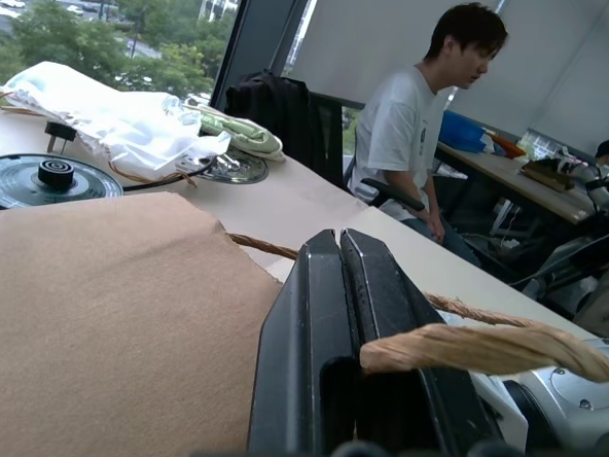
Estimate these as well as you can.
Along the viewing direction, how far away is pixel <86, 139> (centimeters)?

42.7

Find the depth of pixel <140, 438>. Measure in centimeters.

8.1

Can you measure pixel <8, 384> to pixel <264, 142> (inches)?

23.8

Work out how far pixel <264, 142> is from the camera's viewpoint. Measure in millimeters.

667

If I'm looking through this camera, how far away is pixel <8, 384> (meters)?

0.087

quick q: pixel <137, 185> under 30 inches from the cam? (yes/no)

Yes.

